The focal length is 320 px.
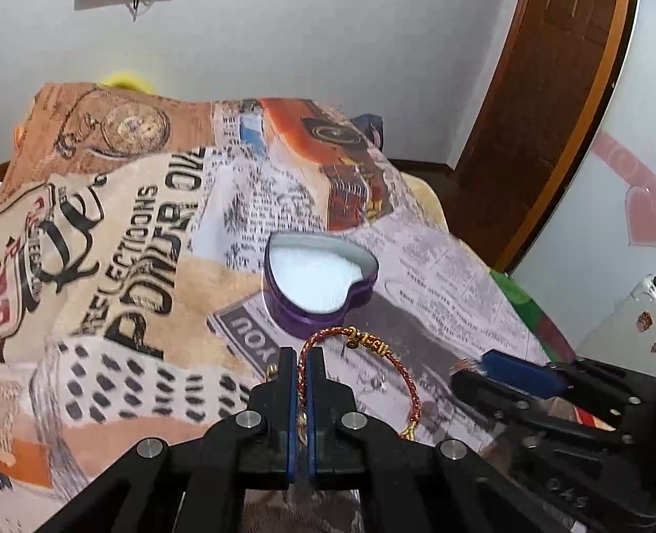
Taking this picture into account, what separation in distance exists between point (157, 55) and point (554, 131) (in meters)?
2.004

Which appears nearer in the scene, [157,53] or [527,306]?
[527,306]

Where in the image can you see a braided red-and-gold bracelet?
[356, 341]

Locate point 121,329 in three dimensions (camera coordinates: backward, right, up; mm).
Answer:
(-162, -126, -38)

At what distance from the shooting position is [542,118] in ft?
4.588

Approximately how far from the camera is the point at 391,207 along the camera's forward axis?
1.408 ft

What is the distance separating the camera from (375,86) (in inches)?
58.98

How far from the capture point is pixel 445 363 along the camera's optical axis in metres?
0.238

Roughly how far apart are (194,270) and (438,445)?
23.3cm

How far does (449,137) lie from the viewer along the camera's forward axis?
1.999m

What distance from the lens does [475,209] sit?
77.51 inches

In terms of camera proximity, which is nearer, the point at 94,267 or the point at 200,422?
the point at 200,422

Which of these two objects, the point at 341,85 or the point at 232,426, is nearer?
the point at 232,426

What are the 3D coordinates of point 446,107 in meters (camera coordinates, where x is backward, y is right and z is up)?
(-1.790, 0.782, 1.034)

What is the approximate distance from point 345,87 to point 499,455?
163.5 cm

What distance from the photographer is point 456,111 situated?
6.056 feet

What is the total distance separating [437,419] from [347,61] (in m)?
1.586

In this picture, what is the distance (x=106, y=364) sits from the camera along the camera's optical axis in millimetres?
143
